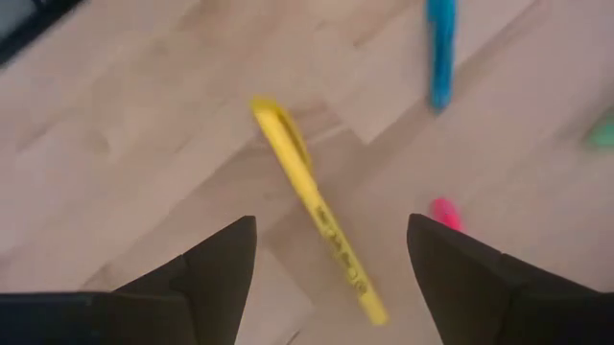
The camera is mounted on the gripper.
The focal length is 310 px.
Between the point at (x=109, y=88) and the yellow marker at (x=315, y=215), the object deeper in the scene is the point at (x=109, y=88).
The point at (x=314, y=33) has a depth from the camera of 18.5 centimetres.
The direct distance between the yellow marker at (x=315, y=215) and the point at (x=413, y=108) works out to 8.1 centimetres.
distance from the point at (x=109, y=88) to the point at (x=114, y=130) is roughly 2.8 centimetres
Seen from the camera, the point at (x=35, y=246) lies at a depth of 17.8 centimetres.
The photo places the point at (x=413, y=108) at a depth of 17.3 centimetres.
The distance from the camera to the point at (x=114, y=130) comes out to 18.5 centimetres.
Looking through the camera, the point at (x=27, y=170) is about 18.6 centimetres away.
